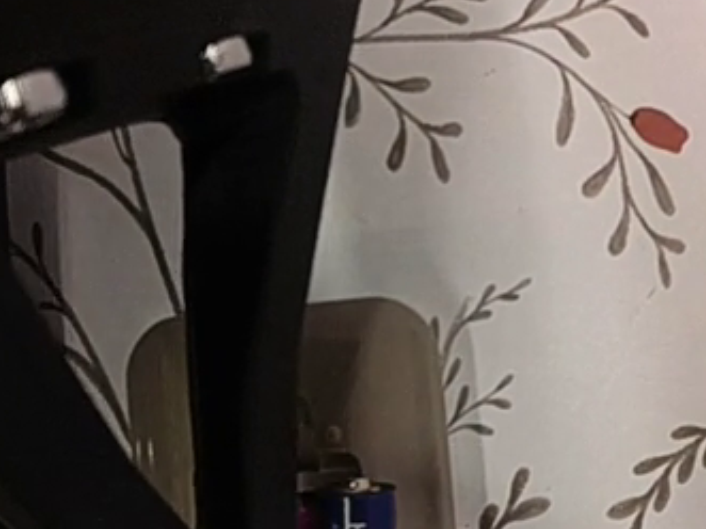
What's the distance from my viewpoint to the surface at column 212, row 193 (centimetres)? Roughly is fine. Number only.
8
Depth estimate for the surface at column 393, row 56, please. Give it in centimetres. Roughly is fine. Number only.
13
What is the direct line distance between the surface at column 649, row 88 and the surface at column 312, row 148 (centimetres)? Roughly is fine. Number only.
8
